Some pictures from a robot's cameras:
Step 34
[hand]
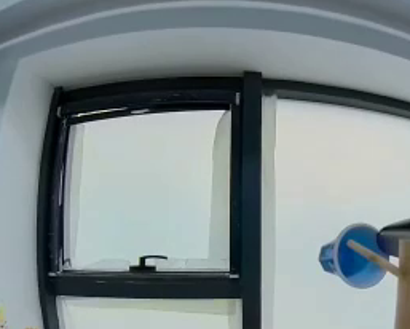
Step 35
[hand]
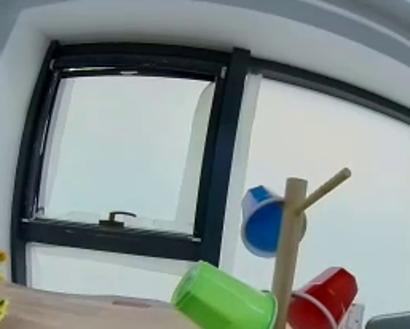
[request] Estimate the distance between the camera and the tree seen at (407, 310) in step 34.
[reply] 115 millimeters
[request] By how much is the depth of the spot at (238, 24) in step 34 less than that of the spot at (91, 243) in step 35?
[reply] 154 millimeters
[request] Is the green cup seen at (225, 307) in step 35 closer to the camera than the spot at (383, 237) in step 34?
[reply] Yes
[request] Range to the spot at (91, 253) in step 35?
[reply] 1013 millimeters
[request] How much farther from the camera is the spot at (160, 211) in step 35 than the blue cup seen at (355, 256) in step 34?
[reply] 863 millimeters
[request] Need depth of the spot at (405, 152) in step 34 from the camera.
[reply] 980 millimeters
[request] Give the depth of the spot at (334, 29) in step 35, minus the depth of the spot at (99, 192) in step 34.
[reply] -245 millimeters
